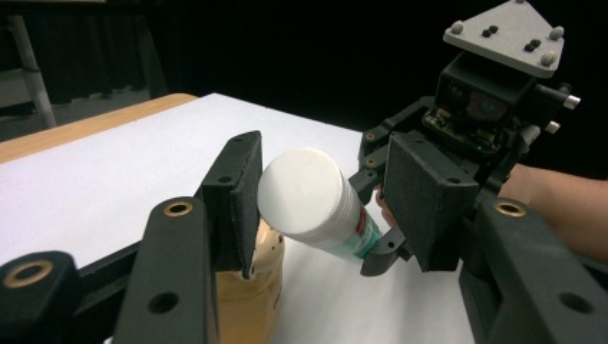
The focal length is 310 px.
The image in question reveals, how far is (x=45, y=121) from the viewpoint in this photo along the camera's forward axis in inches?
58.52

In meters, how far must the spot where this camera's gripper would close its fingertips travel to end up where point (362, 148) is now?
0.094

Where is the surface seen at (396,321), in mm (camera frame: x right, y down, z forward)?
(71, 115, 238)

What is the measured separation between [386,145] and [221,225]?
0.448ft

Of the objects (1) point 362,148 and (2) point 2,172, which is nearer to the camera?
(1) point 362,148

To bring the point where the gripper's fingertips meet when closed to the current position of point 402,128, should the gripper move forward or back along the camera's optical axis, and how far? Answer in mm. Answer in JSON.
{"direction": "forward", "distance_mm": 95}

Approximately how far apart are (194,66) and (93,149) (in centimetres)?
94.8

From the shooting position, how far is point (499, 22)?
16.8cm

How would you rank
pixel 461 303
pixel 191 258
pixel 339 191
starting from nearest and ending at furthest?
pixel 191 258 < pixel 339 191 < pixel 461 303

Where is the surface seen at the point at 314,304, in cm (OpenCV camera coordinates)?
(0.8, 10.3, 24.2)

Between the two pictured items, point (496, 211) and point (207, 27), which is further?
point (207, 27)

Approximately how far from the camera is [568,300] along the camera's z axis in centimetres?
5.1

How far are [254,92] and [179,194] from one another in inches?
32.11

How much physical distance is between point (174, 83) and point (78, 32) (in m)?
1.113

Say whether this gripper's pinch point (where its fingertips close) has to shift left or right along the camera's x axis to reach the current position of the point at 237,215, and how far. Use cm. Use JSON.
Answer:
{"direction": "left", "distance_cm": 2.1}

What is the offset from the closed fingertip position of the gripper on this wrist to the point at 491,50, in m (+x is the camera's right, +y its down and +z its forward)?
(0.088, -0.055, 0.045)

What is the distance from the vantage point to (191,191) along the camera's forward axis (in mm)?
347

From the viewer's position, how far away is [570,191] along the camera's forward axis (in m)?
0.274

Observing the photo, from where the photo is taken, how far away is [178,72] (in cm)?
131.3

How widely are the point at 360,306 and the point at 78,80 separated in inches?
95.57

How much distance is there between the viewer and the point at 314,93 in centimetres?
94.8

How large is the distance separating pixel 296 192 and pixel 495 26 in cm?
15.0

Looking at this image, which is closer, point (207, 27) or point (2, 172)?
point (2, 172)

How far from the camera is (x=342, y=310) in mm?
241

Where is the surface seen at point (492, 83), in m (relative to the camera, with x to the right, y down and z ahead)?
(0.099, -0.047, 0.163)

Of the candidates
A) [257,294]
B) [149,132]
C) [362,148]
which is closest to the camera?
[257,294]

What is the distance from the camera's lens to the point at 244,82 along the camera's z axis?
43.59 inches
